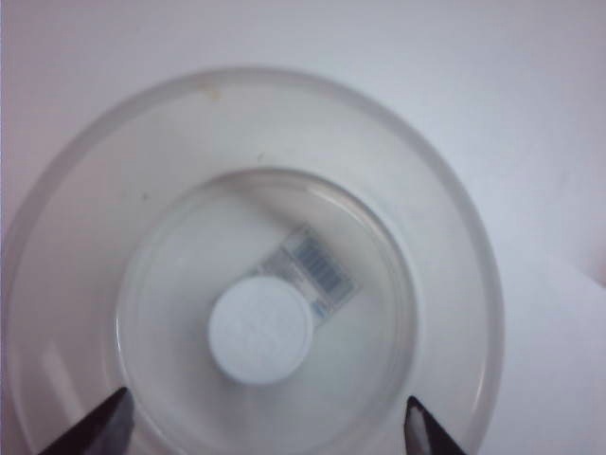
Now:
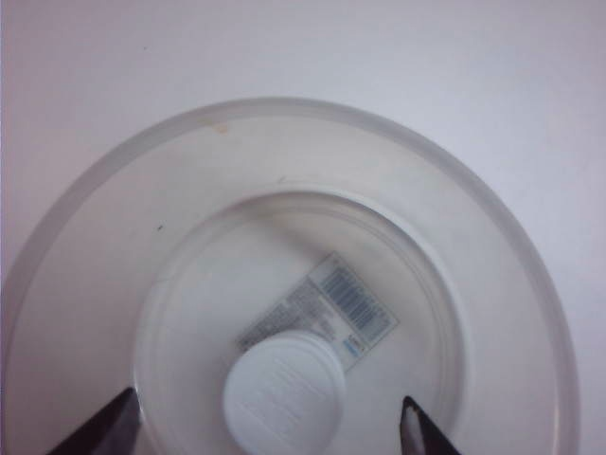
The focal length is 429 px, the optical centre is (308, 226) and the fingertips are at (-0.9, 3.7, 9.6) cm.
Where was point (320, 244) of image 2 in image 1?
[293, 216]
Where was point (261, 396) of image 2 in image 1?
[241, 327]
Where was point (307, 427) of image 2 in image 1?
[281, 353]
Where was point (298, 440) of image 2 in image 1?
[273, 363]
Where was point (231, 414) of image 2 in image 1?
[214, 340]
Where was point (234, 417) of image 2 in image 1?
[217, 342]
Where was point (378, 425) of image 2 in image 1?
[341, 372]
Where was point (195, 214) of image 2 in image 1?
[180, 184]
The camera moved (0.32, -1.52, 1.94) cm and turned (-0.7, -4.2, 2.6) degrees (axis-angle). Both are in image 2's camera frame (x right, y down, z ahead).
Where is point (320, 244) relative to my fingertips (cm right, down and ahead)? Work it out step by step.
Match in image 1: (293, 216)
Lens distortion: small
Without the rotation = (293, 216) rotated by (0.7, 4.2, -2.6) degrees = (324, 211)
Disparity in y = 211 - 244 = -33 px
Pixels from centre = 211 - 226 = -15 px
Depth = (focal length × move down - pixels from centre × move ahead) / disparity = (429 × (-1.52) - (-15) × 1.94) / (-33) = (-652.08 - (-29.1)) / (-33) = -622.98 / (-33) = 18.9 cm
Right of the camera = (x - centre x) × depth / focal length = (320 - 308) × 18.9 / 429 = 0.5 cm
Down from the camera = (y - centre y) × depth / focal length = (244 - 226) × 18.9 / 429 = 0.8 cm
From the fingertips = (right, down, depth) - fingertips = (0.5, 0.8, 18.9) - (-0.9, 3.7, 9.6) = (1.4, -2.9, 9.3) cm
Would closing now pinch that exact spot? no
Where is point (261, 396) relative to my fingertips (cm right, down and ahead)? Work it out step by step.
Match in image 1: (241, 327)
Lens distortion: small
Without the rotation = (241, 327) rotated by (0.7, 4.2, -2.6) degrees = (278, 323)
Disparity in y = 323 - 396 = -73 px
Pixels from centre = 323 - 226 = 97 px
Depth = (focal length × move down - pixels from centre × move ahead) / disparity = (429 × (-1.52) - 97 × 1.94) / (-73) = (-652.08 - 188.18) / (-73) = -840.26 / (-73) = 11.5 cm
Right of the camera = (x - centre x) × depth / focal length = (261 - 308) × 11.5 / 429 = -1.3 cm
Down from the camera = (y - centre y) × depth / focal length = (396 - 226) × 11.5 / 429 = 4.6 cm
From the fingertips = (right, down, depth) - fingertips = (-1.3, 4.6, 11.5) - (-0.9, 3.7, 9.6) = (-0.4, 0.9, 1.9) cm
Would closing now pinch that exact spot? maybe
